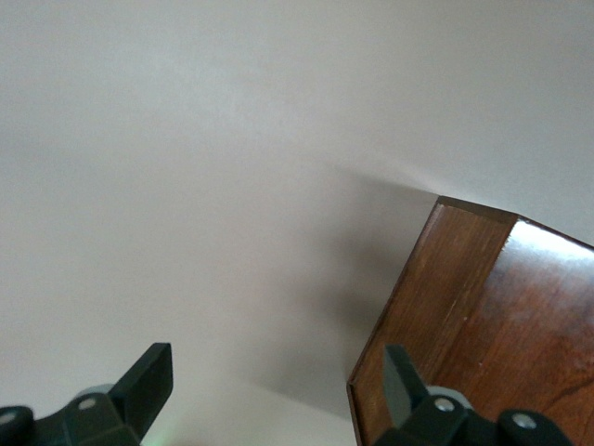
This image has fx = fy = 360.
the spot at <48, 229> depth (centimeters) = 56.8
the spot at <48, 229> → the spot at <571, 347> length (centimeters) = 71.6
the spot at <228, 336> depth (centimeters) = 59.4
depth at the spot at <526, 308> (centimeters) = 35.5
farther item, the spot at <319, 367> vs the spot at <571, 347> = spot at <319, 367>
